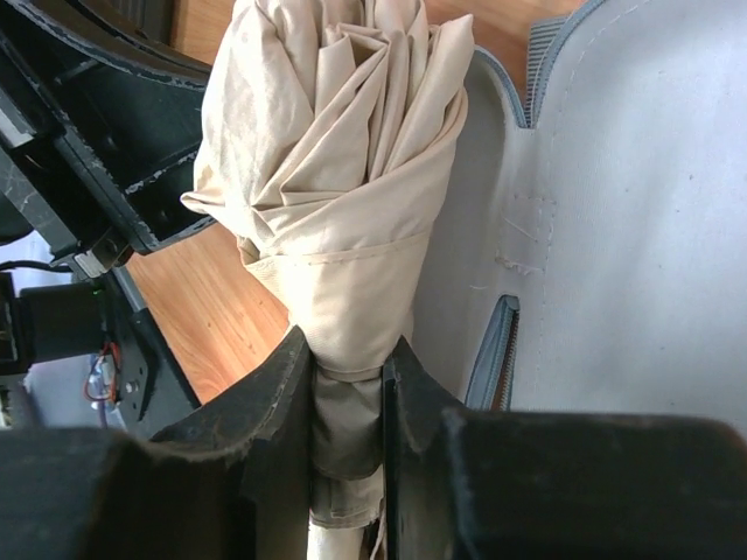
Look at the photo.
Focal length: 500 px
Measured against the case located at (643, 285), the beige umbrella located at (334, 110) falls to the left in the image.
Considering only the image's vertical axis, the way the case located at (643, 285) lies from the beige umbrella located at (334, 110) is down.
